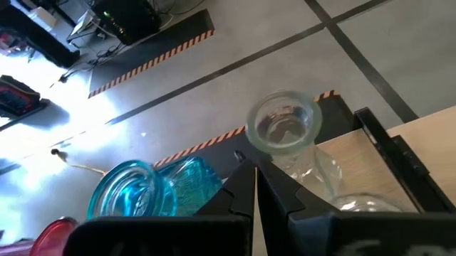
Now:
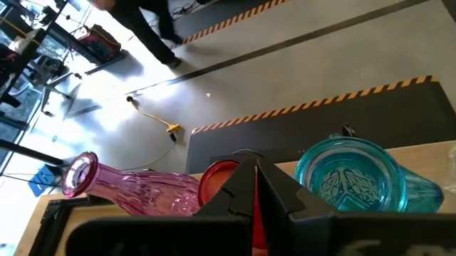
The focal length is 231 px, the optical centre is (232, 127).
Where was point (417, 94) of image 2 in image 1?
[325, 107]
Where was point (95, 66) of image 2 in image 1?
[9, 120]
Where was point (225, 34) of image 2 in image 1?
[154, 72]
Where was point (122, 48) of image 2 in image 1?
[41, 97]
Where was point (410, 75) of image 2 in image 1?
[318, 91]
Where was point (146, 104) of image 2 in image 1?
[75, 154]
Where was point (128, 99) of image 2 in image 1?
[53, 152]
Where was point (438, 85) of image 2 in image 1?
[339, 97]
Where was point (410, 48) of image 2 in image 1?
[314, 69]
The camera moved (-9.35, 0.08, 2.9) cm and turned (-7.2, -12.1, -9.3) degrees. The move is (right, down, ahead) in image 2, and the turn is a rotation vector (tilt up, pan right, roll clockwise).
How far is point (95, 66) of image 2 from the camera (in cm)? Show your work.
In image 1: (9, 120)
Lens distortion: small
Without the rotation = (9, 120) rotated by (7.2, 12.1, 9.3) degrees = (91, 66)
Shift in x = 91 - 95 = -4 px, too small to triangulate
Estimated depth ≈ 306.4 cm
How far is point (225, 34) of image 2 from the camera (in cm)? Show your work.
In image 1: (154, 72)
Lens distortion: small
Without the rotation = (154, 72) rotated by (7.2, 12.1, 9.3) degrees = (215, 35)
Shift in x = 215 - 225 = -10 px
Pixels from centre = 215 - 232 = -17 px
Depth = (focal length * move right - pixels from centre * move ahead) / shift = (231 * (-9.35) - (-17) * 2.9) / (-10) = (-2159.85 - (-49.3)) / (-10) = -2110.55 / (-10) = 211.1 cm
